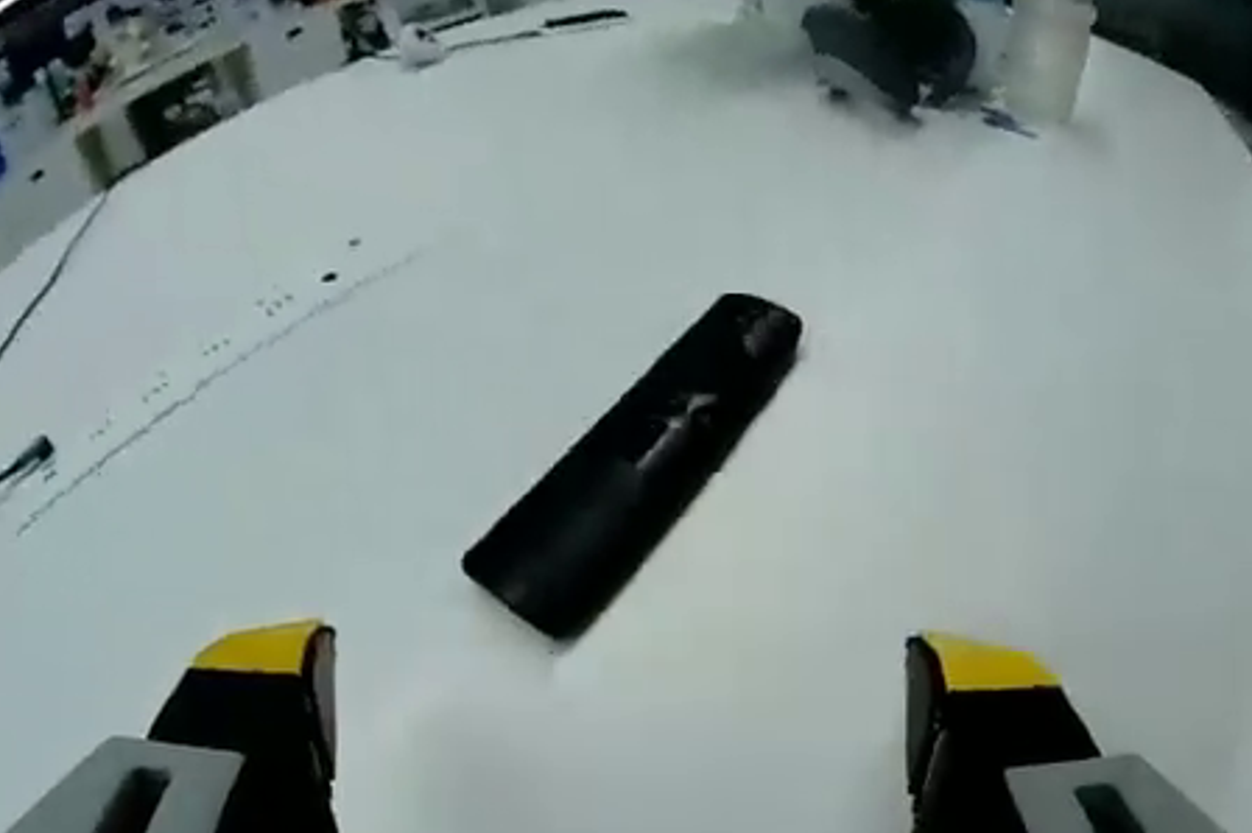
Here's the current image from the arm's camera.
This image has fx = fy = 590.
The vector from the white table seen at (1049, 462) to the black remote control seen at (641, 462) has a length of 15.6 centimetres.
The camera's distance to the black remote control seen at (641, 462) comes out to 18.2 centimetres.
